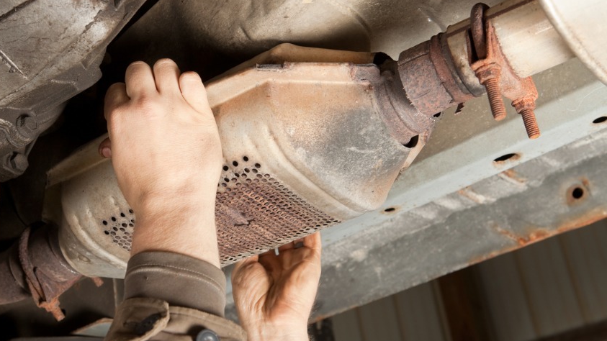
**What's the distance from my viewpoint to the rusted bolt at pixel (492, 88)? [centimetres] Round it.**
Roughly 101 cm from the viewpoint.

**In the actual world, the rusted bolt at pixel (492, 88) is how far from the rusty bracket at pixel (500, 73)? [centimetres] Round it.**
2 cm

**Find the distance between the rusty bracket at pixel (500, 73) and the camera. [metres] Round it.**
Looks like 1.02 m.

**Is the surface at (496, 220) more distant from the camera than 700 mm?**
yes

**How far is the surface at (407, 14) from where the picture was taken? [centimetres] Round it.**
Approximately 115 cm.

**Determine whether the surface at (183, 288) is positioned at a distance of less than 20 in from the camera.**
no

